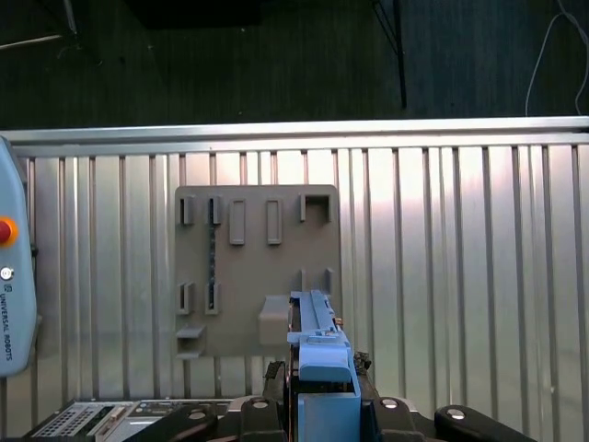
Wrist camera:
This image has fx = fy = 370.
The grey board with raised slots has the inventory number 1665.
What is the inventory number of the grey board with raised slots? The inventory number of the grey board is 1665.
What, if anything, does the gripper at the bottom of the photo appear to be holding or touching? It appears to be holding a blue object between its black jaws.
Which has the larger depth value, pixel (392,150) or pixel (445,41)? Pixel (445,41)
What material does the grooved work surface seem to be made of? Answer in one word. Metal
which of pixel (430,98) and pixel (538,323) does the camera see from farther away Pixel (430,98)
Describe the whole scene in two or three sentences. A camera looks down on a silver, grooved work surface with a grey board carrying raised slots and brackets. A blue object sits between the black parts of a gripper at the bottom, and a light blue control device with a red button is partly visible at the left. Beyond the edge of the surface is a dark floor with some cables.
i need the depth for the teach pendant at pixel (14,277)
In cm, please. 42.8 centimetres
